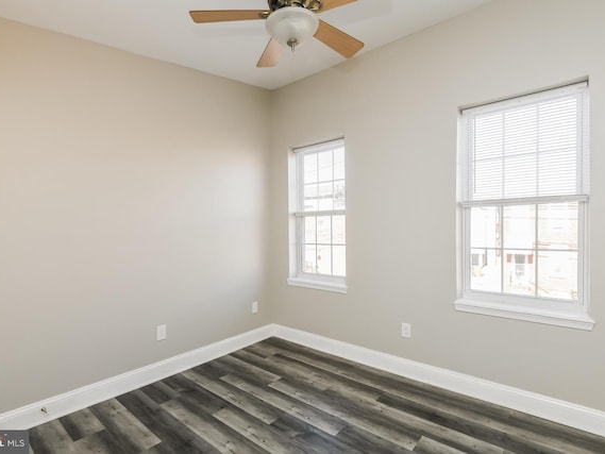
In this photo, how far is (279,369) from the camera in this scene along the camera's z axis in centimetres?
321

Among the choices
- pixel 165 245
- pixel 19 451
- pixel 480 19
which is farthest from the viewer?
pixel 165 245

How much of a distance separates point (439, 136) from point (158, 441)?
2910 mm

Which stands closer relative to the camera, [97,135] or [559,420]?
[559,420]

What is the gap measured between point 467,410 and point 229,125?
128 inches

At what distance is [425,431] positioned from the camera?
7.38 ft

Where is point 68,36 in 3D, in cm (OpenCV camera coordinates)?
(-175, -142, 259)

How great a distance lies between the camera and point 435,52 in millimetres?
2764

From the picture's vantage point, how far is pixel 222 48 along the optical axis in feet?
9.72

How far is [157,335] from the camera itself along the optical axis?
10.1 ft

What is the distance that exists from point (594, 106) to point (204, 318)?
3.42 metres

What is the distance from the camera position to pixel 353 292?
3360 mm

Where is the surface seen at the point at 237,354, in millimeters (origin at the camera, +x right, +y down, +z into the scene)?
(-664, 1300, 3567)

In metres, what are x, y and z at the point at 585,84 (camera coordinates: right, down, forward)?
(1.76, -0.89, 2.23)

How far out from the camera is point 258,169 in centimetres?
397

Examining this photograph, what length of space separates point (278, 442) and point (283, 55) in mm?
3029

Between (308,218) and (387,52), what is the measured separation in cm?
179

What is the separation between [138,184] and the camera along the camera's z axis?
2970mm

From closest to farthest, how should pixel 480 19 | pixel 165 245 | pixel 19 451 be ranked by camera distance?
pixel 19 451
pixel 480 19
pixel 165 245

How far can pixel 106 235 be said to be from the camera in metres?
2.78

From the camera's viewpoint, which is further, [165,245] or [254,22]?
[165,245]

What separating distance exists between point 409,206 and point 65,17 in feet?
9.44

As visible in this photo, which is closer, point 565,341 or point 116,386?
point 565,341
